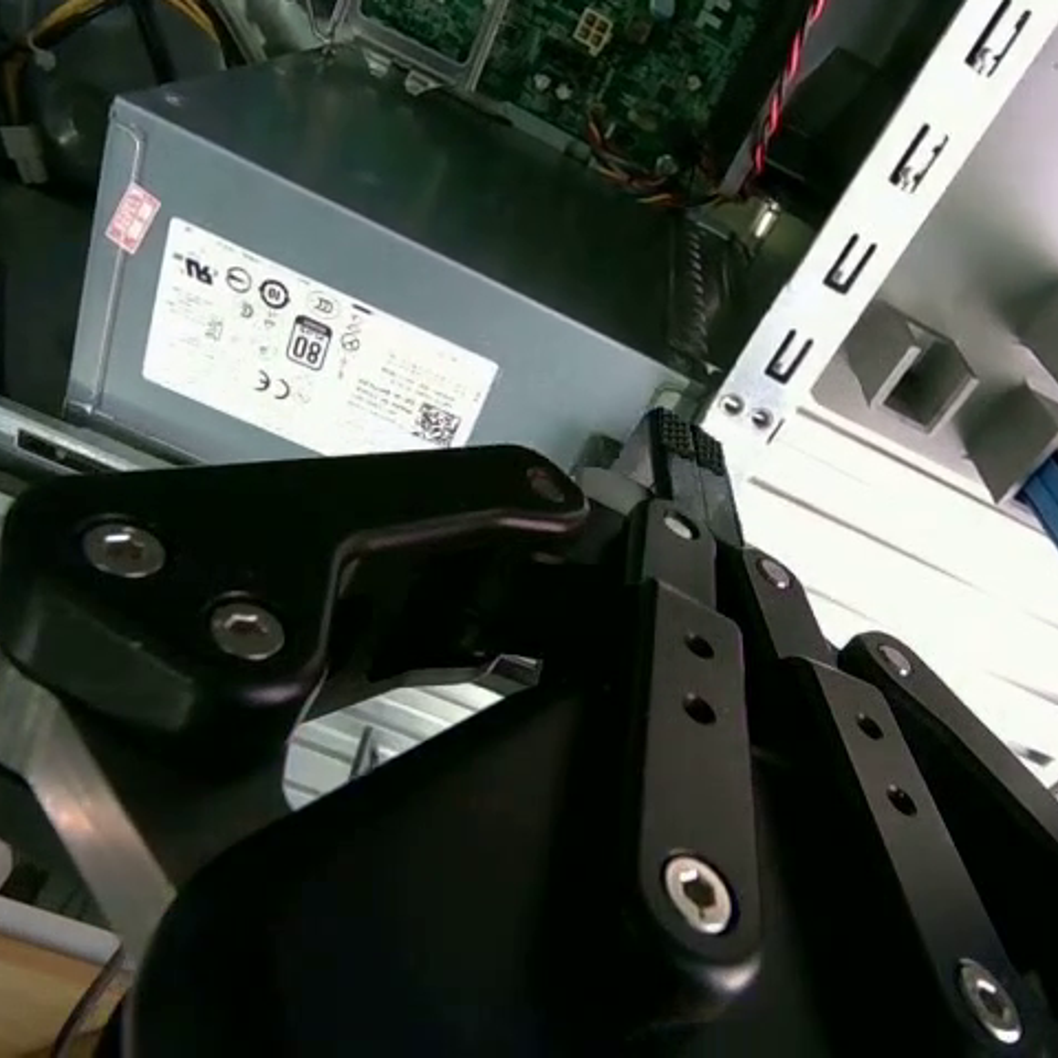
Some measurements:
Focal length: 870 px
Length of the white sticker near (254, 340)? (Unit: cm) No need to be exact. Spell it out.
eight centimetres
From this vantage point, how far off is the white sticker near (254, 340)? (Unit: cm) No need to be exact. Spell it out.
twenty centimetres
